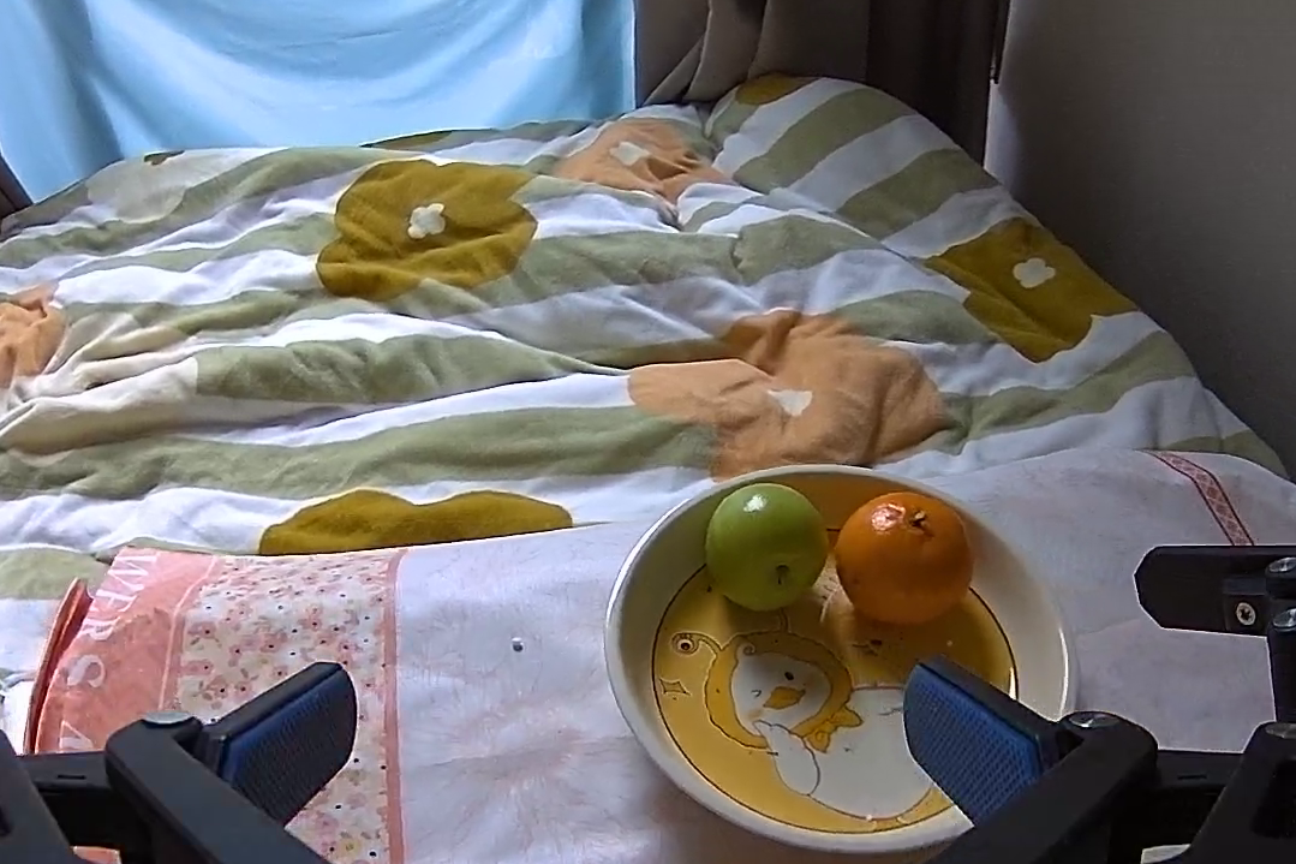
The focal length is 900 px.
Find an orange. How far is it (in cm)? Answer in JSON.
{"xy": [900, 553], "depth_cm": 36.4}
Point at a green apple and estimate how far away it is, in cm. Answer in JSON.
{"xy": [766, 547], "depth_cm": 37.3}
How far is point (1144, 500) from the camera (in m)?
0.452
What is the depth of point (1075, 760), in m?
0.087
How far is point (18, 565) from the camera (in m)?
0.680
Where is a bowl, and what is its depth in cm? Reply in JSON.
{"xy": [813, 769], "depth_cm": 33.8}
